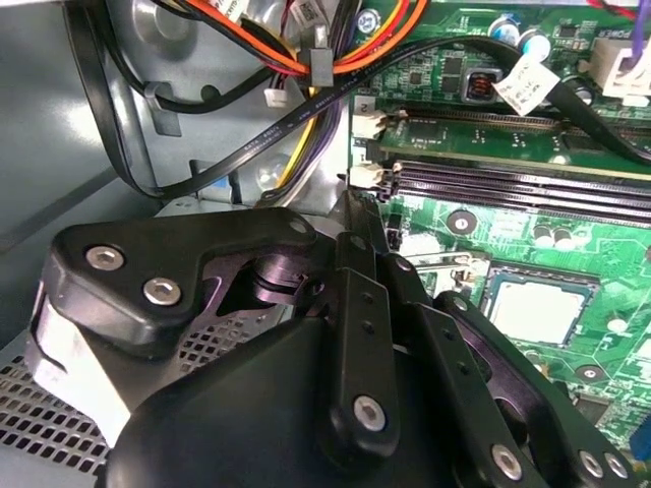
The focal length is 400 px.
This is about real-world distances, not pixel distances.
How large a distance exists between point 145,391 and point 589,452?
85 millimetres

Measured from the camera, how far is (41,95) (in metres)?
0.145

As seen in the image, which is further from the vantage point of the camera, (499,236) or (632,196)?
(499,236)

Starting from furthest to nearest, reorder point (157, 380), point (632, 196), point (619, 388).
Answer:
1. point (619, 388)
2. point (632, 196)
3. point (157, 380)

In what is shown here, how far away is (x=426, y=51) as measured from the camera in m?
0.135

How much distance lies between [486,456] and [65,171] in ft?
0.575

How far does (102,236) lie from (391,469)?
2.57 inches

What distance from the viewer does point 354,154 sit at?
0.517ft

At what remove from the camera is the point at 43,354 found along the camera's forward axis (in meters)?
0.077

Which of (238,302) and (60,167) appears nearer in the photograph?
(238,302)

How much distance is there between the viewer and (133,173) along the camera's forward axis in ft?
0.669

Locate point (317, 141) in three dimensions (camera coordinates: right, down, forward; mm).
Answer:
(-3, -38, 155)

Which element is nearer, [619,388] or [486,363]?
[486,363]

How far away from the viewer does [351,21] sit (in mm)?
124

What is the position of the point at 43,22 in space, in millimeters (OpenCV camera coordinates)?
(-101, -78, 142)

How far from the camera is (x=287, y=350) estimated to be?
76 mm

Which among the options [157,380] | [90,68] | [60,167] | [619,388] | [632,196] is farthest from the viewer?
[619,388]

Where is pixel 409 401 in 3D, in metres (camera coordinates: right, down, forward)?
(0.017, 0.032, 0.080)

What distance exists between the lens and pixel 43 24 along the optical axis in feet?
0.468

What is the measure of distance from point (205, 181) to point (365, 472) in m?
0.125

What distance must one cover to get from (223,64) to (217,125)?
29mm

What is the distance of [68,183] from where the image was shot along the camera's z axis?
165 millimetres
